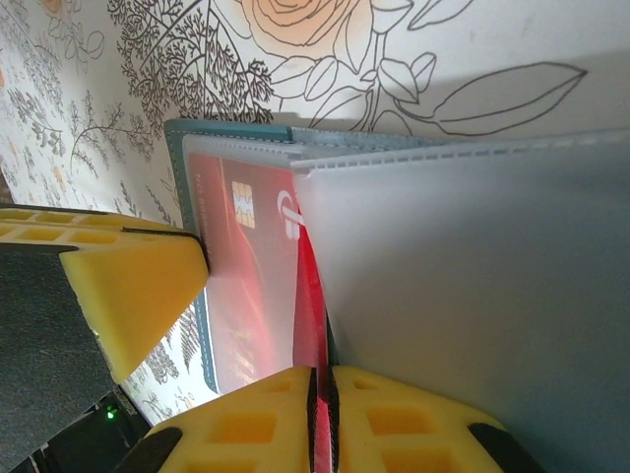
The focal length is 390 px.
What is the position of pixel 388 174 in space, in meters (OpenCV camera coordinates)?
(0.013, -0.011, 0.069)

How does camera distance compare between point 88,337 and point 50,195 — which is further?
point 50,195

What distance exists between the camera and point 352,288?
8.1 cm

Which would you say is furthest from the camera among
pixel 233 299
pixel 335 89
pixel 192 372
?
pixel 192 372

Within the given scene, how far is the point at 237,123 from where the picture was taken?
9.7 centimetres

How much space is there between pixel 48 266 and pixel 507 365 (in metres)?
0.093

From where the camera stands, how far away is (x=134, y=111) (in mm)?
140

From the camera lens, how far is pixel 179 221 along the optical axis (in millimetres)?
144

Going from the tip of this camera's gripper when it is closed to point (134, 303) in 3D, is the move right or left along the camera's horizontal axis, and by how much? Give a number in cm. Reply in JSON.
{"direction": "left", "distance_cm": 4.7}

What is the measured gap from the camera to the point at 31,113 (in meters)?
0.251

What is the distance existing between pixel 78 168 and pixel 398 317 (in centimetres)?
21.3

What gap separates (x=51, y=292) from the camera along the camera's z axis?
0.084 meters

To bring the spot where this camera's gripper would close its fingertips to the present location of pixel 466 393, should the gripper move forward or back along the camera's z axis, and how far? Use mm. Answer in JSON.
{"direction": "back", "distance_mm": 22}

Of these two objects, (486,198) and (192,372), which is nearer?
(486,198)

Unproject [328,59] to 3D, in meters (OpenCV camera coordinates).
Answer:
(0.002, -0.033, 0.072)

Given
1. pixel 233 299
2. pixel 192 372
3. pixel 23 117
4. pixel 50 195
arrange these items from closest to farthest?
pixel 233 299 → pixel 192 372 → pixel 23 117 → pixel 50 195

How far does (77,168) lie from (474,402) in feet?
0.764

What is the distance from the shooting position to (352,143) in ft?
0.242

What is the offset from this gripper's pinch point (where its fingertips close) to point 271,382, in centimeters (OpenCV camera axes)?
(-1.1, -0.5, -1.4)

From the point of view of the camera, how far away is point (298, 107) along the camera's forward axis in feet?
0.268

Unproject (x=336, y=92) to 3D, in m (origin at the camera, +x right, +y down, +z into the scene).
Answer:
(0.004, -0.028, 0.074)

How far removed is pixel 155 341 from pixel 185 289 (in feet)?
0.055

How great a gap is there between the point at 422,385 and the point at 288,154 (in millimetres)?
55

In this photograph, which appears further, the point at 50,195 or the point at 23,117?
the point at 50,195

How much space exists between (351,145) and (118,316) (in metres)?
0.068

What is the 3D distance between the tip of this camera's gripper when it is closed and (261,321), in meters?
0.028

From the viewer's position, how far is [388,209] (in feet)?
0.232
